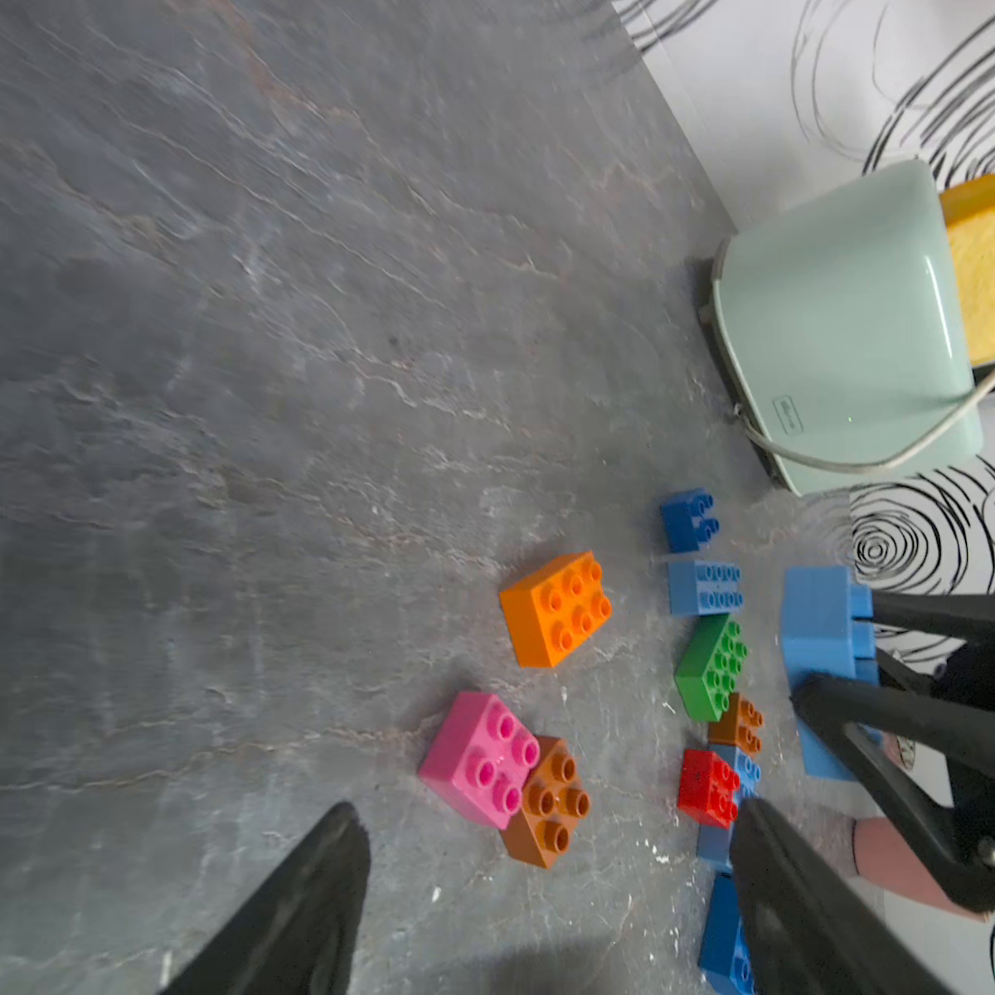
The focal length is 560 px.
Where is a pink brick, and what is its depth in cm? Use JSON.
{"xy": [482, 754], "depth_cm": 18.9}
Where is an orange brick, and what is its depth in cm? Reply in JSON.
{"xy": [555, 606], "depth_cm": 23.0}
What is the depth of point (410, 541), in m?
0.203
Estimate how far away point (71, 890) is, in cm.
12.1
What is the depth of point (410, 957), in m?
0.180
